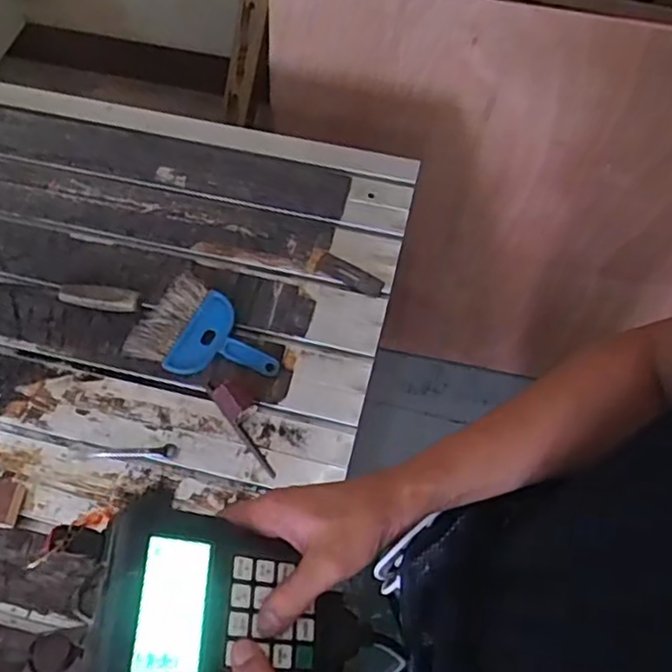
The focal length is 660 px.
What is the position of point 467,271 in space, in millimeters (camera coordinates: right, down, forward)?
(293, -144, 1459)

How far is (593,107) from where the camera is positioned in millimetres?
1139

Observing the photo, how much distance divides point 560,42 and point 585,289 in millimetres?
573

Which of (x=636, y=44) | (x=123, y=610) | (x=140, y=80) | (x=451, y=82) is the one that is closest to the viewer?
(x=123, y=610)

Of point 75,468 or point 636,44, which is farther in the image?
point 636,44

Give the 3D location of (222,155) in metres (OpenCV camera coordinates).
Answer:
(-0.177, -0.281, 1.025)

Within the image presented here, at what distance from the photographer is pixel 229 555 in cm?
40.5

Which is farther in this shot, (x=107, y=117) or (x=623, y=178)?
(x=623, y=178)

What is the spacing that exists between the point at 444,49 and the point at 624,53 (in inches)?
11.40

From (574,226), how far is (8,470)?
1105 millimetres

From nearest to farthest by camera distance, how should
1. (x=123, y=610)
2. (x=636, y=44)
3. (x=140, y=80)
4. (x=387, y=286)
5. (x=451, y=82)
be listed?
(x=123, y=610), (x=387, y=286), (x=636, y=44), (x=451, y=82), (x=140, y=80)

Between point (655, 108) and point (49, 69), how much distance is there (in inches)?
71.44

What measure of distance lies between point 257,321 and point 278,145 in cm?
31.0

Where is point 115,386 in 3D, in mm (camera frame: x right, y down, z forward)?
(-285, 66, 847)

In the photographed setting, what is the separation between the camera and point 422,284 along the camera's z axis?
150.4 cm

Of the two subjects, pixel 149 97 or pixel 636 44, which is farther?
pixel 149 97

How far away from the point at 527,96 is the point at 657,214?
1.207ft

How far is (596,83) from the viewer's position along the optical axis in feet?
3.62

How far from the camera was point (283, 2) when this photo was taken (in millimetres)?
1107

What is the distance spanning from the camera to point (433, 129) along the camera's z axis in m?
1.25

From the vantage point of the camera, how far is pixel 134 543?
377mm

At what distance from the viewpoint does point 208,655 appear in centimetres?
37.5

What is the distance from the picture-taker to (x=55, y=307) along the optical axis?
34.90 inches
